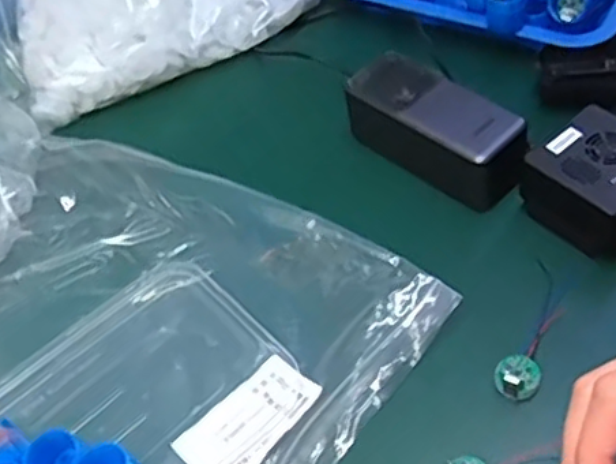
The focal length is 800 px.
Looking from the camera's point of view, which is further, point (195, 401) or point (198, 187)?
point (198, 187)

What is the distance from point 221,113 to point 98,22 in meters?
0.115

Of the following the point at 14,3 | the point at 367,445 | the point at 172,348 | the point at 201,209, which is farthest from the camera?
the point at 14,3

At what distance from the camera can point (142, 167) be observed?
1.876ft

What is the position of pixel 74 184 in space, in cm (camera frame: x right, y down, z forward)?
(-16.6, -3.2, 61.6)

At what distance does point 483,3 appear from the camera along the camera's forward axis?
0.620 metres

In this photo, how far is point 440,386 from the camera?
1.506ft

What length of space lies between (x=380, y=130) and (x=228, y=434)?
23.7 cm

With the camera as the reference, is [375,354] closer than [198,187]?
Yes

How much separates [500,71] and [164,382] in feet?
1.084

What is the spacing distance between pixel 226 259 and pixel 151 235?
67mm

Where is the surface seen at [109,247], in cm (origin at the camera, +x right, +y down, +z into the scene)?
(-13.2, 1.2, 57.0)

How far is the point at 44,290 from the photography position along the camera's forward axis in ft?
1.842

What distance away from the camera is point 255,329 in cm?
49.6

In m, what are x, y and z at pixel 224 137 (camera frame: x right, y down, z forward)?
(-0.069, -0.080, 0.715)

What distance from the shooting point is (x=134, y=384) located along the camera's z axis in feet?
1.605

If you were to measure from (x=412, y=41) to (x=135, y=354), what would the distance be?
1.013 feet

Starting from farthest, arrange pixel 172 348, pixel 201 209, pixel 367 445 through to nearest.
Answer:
pixel 201 209, pixel 172 348, pixel 367 445

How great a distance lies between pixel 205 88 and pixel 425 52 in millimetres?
198

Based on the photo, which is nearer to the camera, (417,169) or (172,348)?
(172,348)

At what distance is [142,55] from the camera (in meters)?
0.654

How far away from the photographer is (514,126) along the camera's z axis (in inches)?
20.46

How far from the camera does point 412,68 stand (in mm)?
581
